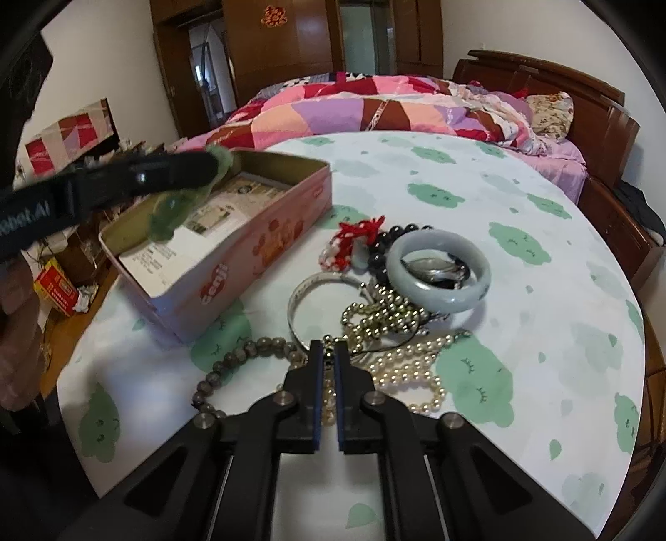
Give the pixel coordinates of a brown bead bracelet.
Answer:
(233,366)

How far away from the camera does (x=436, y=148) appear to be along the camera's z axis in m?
0.334

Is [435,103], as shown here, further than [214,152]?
Yes

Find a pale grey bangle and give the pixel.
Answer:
(437,271)

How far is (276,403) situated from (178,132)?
372.4 centimetres

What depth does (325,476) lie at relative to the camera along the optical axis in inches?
3.90

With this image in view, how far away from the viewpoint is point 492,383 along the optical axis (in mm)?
118

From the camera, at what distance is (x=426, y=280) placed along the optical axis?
0.155 metres

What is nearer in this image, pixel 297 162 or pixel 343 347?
pixel 343 347

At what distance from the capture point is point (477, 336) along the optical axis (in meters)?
0.142

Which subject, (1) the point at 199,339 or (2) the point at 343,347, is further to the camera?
(1) the point at 199,339

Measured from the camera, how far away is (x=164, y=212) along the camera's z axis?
10.6cm

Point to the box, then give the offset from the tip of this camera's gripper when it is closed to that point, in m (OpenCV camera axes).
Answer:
(258, 246), offset (-0.049, -0.064, 0.050)

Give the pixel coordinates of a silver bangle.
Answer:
[304,291]

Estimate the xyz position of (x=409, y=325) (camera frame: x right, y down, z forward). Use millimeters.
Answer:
(49, 24, 142)

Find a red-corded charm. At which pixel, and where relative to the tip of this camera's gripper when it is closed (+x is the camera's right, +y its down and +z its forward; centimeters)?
(358, 233), offset (2.5, -7.6, 6.6)

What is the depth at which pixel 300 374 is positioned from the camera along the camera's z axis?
95 mm

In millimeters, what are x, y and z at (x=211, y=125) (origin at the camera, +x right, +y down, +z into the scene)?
(-1808, -2528, 3196)

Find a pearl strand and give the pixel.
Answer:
(416,366)

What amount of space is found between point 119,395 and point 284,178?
0.270 meters

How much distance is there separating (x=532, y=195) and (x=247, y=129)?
88.1cm

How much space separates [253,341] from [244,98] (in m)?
3.473

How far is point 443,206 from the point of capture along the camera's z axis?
0.237 m
